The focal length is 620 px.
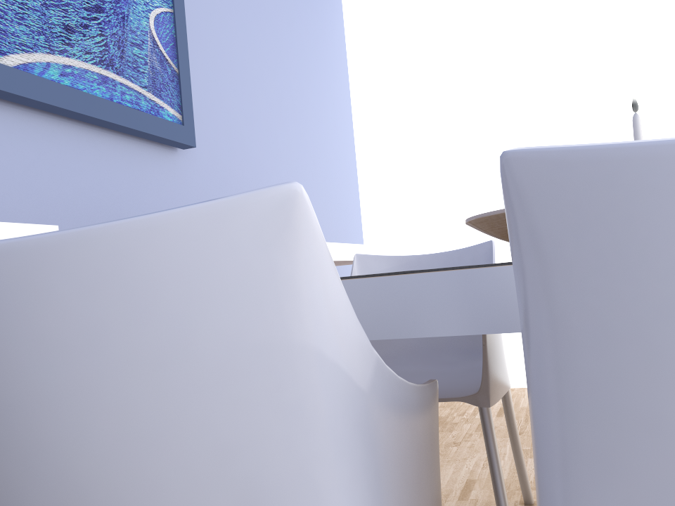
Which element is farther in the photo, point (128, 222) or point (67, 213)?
point (67, 213)

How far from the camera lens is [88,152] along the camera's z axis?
1.70m

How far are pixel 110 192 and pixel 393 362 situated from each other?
3.15 ft

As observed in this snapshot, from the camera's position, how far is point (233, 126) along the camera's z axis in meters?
2.47

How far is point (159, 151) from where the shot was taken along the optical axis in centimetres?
200

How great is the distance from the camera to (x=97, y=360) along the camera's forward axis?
1.47 ft

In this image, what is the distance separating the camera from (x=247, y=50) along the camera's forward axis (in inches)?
105

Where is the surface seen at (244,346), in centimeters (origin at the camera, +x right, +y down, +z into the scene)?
(-7, 7, 44)

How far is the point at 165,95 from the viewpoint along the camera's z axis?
6.38 ft

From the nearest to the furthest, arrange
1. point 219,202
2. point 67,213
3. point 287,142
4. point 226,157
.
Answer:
point 219,202, point 67,213, point 226,157, point 287,142

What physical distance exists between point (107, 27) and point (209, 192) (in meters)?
0.69

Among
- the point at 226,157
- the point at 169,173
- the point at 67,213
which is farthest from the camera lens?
the point at 226,157

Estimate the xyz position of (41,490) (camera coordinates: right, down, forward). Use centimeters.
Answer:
(-23, 18, 48)

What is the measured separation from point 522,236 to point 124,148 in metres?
1.66

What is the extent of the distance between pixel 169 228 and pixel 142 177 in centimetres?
157

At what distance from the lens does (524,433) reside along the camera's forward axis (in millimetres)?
2598

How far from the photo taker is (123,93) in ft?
5.76

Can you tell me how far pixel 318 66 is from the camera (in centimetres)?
345

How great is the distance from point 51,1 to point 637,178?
5.21 ft

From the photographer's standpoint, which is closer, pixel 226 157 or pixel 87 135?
pixel 87 135

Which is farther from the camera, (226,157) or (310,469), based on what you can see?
(226,157)

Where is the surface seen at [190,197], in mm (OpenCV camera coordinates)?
(-502, -191, 2145)

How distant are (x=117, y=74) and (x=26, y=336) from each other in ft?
4.75
